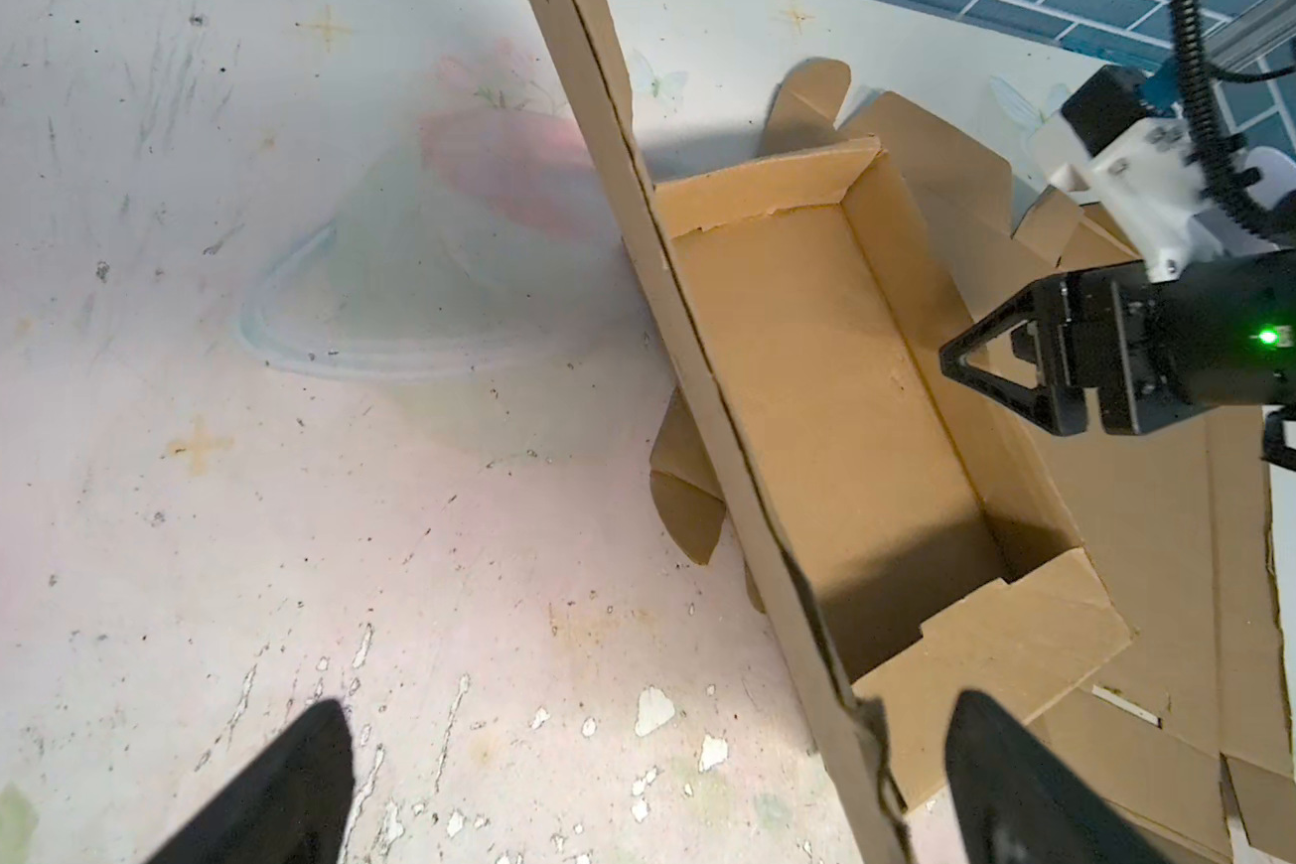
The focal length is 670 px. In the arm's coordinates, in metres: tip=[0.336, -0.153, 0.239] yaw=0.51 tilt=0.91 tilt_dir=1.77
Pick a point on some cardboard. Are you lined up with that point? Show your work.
Cardboard: at (804, 301)
Spot straight below the gripper: (439, 658)
Error right in the image ≈ 0.202 m
Error up in the image ≈ 0.189 m
Image right, in the arm's axes = (cos(yaw), sin(yaw)) = (cos(0.51), sin(0.51)) = (0.873, 0.488)
Image up, in the arm's axes = (-sin(yaw), cos(yaw)) = (-0.488, 0.873)
Move = error right · image right + error up · image up = 0.202 · (0.873, 0.488) + 0.189 · (-0.488, 0.873) = (0.084, 0.264) m
Target = tip + move = (0.336, -0.153) + (0.084, 0.264) = (0.420, 0.111) m
Distance to move = √(0.084² + 0.264²) = 0.277 m
Lined up (within 0.02 m)? 0.277 ≥ 0.02, so no
